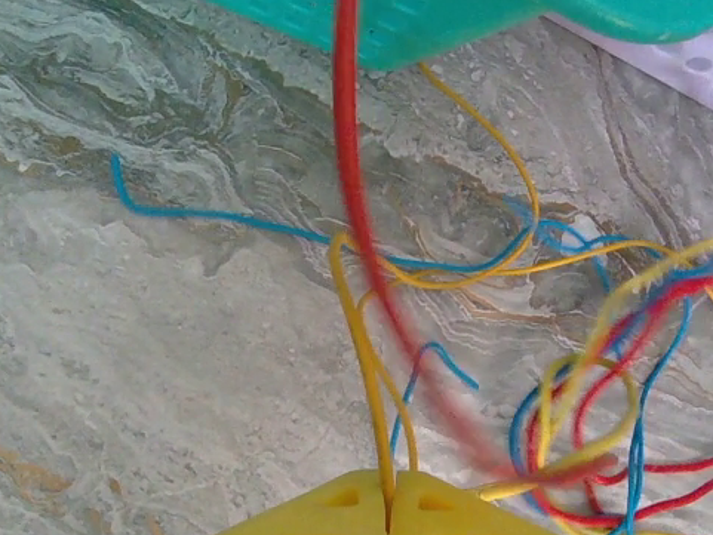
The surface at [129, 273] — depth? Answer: Roughly 16.4 centimetres.
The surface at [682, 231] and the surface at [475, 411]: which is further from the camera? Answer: The surface at [682, 231].
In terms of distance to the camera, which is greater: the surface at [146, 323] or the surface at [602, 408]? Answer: The surface at [602, 408].
